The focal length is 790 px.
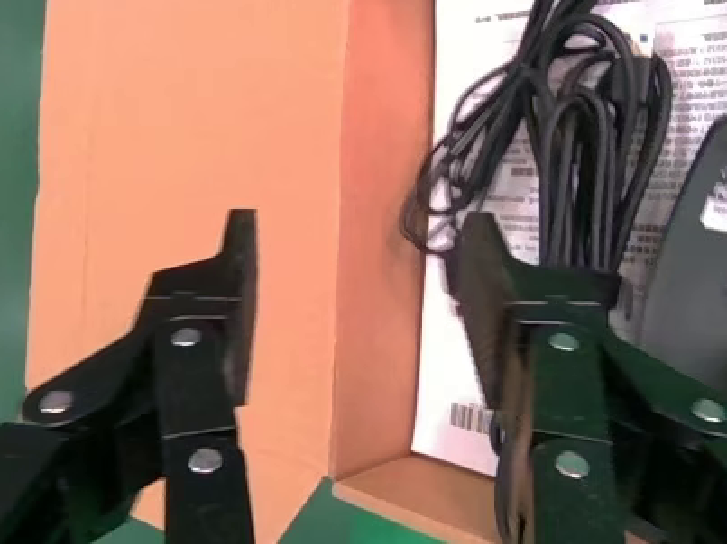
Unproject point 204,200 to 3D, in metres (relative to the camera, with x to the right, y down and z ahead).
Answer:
(-0.078, -0.035, 0.379)

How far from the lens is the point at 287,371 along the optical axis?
35.0cm

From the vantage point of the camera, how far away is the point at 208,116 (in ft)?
1.229

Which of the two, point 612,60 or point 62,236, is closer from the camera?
point 612,60

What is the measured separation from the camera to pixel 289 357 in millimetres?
348

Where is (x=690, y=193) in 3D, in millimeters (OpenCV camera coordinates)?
(97, -24, 239)

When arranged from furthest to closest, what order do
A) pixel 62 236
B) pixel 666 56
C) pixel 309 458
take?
pixel 62 236 > pixel 309 458 > pixel 666 56

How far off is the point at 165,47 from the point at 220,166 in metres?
0.079

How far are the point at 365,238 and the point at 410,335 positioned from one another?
0.049 meters

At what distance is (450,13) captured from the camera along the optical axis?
319mm

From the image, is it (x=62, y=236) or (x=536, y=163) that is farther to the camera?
(x=62, y=236)

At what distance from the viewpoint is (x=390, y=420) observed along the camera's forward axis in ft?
1.130

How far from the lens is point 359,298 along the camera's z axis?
33.1 centimetres

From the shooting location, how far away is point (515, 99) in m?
0.285

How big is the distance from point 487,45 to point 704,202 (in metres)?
0.112

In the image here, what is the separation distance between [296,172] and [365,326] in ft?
0.237

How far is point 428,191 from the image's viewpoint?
0.329 meters

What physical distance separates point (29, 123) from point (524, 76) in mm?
428

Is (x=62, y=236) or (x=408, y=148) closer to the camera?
(x=408, y=148)

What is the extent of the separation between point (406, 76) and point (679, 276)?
13.9 centimetres

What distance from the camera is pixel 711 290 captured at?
0.235 metres

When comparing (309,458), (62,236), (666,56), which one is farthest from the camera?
(62,236)

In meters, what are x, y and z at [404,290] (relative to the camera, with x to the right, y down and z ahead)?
(0.017, 0.008, 0.343)
